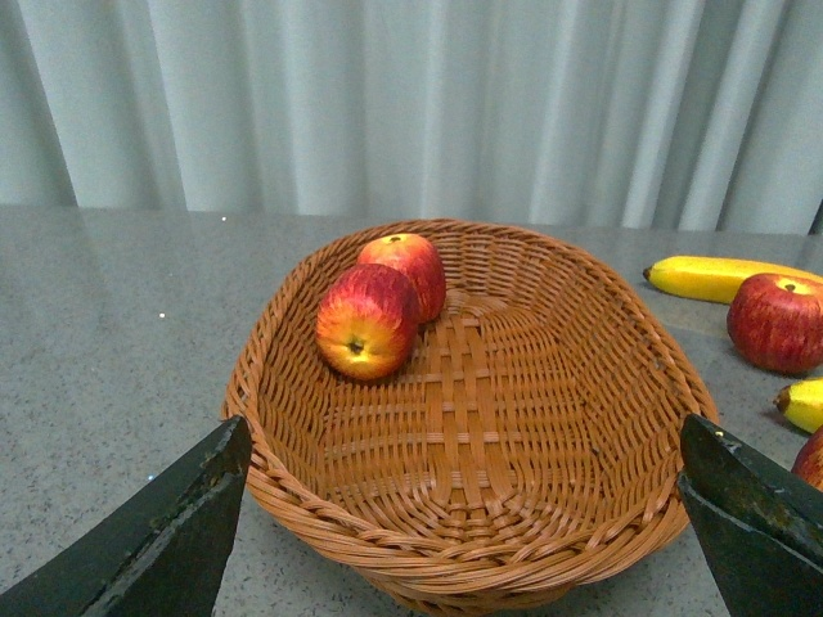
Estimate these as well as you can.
To blur out the banana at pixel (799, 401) for privacy, which half of the image can stay sharp, right or left?
Answer: left
If a cloth were dragged sideways across the view toward the left, which would be the final one it met, the yellow-streaked apple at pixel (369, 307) or the banana?
Answer: the yellow-streaked apple
